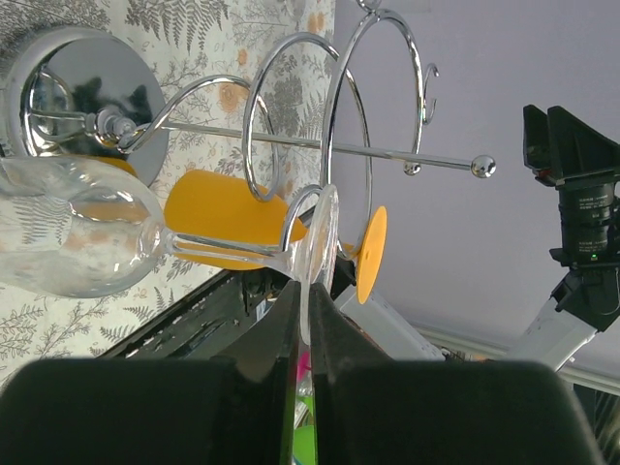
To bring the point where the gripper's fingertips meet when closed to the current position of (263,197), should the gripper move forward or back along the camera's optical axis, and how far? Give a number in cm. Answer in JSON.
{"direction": "forward", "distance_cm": 12.3}

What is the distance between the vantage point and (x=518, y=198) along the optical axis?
2.537 ft

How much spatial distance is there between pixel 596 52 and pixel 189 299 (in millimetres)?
782

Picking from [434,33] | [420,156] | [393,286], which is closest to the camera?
[420,156]

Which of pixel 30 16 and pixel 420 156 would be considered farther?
pixel 30 16

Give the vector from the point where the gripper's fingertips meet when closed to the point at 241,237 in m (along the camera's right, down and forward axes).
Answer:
(-0.049, -0.018, 0.134)

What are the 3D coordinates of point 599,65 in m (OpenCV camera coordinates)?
(0.500, -0.301, 0.650)

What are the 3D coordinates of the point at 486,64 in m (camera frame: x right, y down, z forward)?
(0.335, -0.333, 0.716)

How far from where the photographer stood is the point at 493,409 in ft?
0.10

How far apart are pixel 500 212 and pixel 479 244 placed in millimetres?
85

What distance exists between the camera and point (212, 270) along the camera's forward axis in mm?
519

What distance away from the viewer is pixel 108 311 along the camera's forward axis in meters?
0.37

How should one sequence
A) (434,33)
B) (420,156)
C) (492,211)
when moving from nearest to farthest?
1. (420,156)
2. (434,33)
3. (492,211)

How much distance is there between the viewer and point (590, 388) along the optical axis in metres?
0.87

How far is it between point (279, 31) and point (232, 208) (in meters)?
0.40

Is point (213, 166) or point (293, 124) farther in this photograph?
point (293, 124)

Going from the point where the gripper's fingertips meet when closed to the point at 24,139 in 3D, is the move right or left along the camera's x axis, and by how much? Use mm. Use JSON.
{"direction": "left", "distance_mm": 194}

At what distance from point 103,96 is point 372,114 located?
0.63 meters

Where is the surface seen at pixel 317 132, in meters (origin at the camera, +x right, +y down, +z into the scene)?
(0.010, -0.216, 0.773)

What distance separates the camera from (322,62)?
28.59 inches

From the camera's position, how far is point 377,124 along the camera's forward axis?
2.734ft

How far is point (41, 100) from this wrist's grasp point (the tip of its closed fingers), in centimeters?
24.1

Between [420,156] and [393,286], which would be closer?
[420,156]

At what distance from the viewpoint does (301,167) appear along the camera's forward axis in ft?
2.40

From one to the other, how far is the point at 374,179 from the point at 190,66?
55.3cm

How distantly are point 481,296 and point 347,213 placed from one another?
373mm

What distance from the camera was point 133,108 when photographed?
32.8 centimetres
